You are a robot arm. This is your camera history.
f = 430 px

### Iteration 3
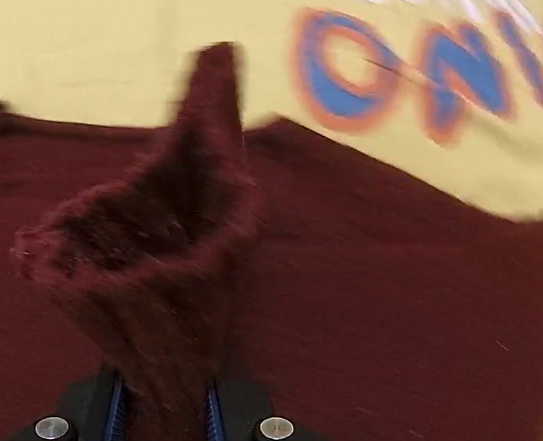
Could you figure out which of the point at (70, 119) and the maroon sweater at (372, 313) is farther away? The point at (70, 119).

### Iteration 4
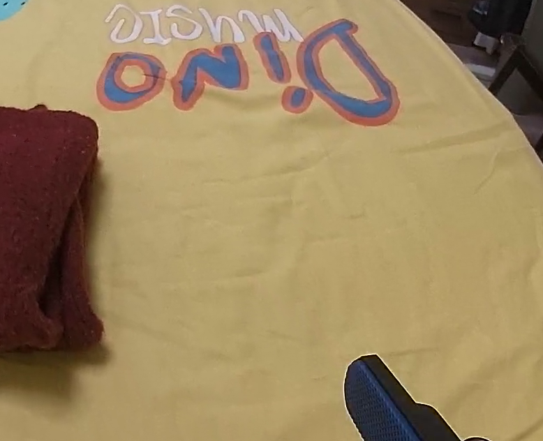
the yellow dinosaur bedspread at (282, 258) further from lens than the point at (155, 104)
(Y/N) N.
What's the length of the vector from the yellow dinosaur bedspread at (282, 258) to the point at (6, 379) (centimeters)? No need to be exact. 23 cm.
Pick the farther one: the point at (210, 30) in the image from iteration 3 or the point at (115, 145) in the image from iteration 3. The point at (210, 30) in the image from iteration 3.
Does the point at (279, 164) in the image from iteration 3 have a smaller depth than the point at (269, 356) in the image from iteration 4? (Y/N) Y.
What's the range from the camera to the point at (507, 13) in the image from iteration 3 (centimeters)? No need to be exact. 34 cm.
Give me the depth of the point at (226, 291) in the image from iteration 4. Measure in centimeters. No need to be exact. 32 cm.
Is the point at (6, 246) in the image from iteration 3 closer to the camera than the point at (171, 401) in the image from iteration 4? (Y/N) Y.
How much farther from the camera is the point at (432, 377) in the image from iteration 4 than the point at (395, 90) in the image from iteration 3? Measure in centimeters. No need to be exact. 4 cm.
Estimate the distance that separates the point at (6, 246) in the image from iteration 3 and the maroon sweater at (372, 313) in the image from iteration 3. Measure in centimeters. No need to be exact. 18 cm.
